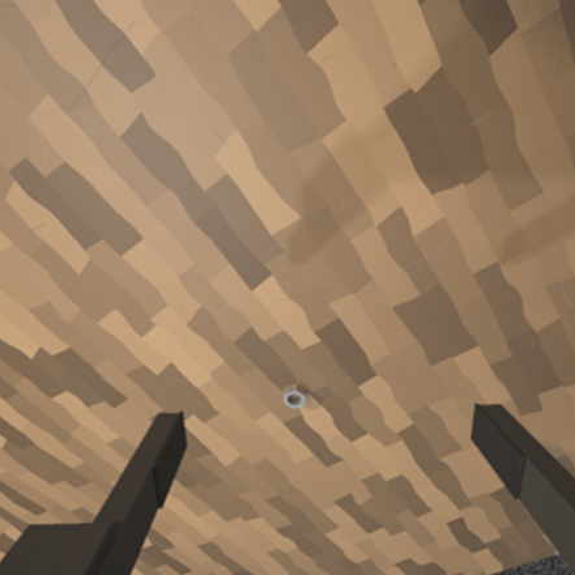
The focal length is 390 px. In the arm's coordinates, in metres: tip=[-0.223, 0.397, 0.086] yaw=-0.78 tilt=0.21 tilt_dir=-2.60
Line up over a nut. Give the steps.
Nut: pixel (294, 400)
Spot straight below the gripper: (321, 288)
Error right in the picture: about -0.016 m
Error up in the picture: about -0.076 m
Picture right, in the arm's axes = (cos(yaw), sin(yaw)) = (cos(-0.78), sin(-0.78)) = (0.711, -0.703)
Picture up, in the arm's axes = (-sin(yaw), cos(yaw)) = (0.703, 0.711)
Move = error right * picture right + error up * picture up = -0.016 * (0.711, -0.703) + (-0.076) * (0.703, 0.711) = (-0.065, -0.043) m
Goal = tip + move = (-0.223, 0.397) + (-0.065, -0.043) = (-0.288, 0.354) m
Distance to move = sqrt((-0.065)^2 + (-0.043)^2) = 0.078 m
Lined up before moving (within 0.02 m)? 0.078 >= 0.02, so no
